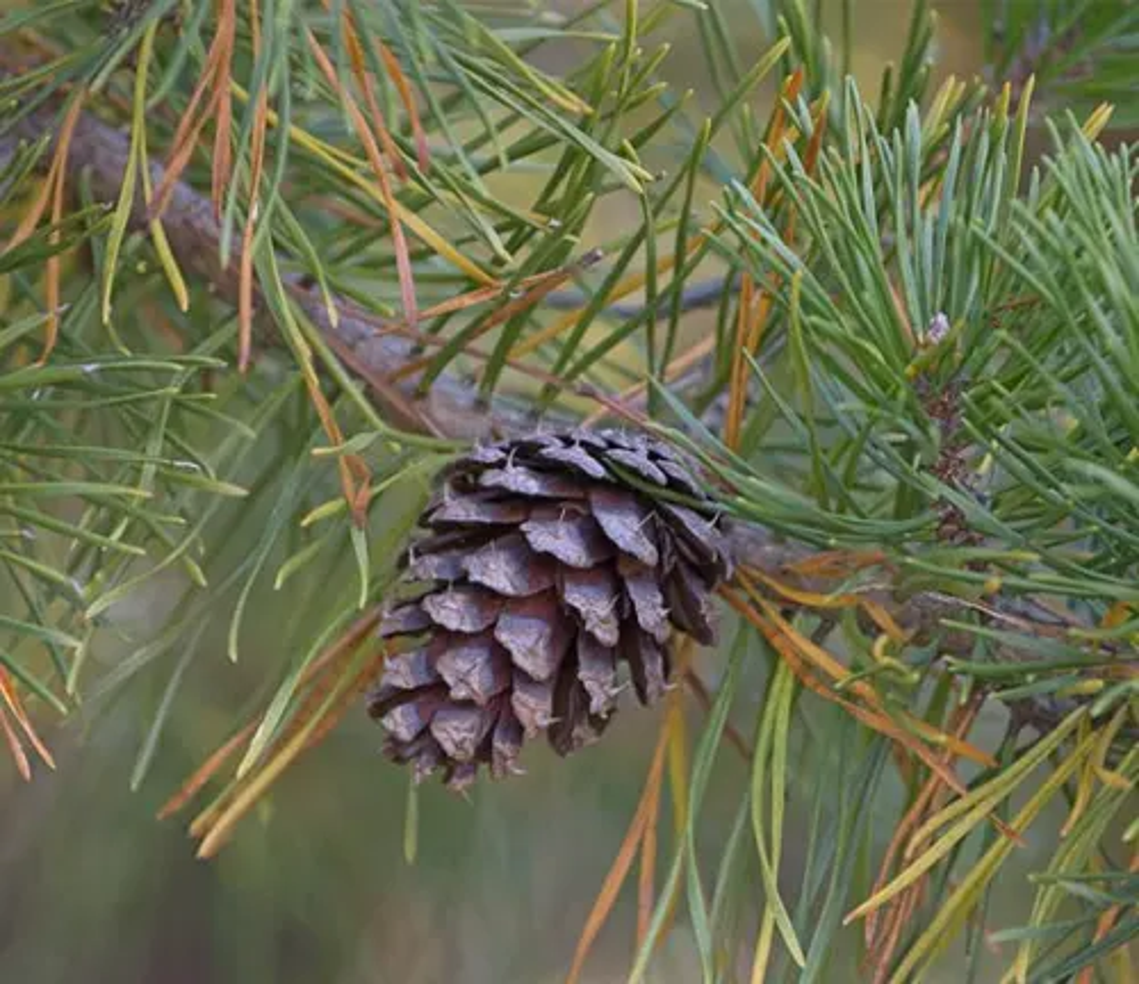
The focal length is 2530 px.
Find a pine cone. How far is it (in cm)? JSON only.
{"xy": [543, 600], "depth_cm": 32.5}
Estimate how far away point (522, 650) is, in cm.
32.1
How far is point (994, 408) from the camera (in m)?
0.299
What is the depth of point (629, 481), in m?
0.325
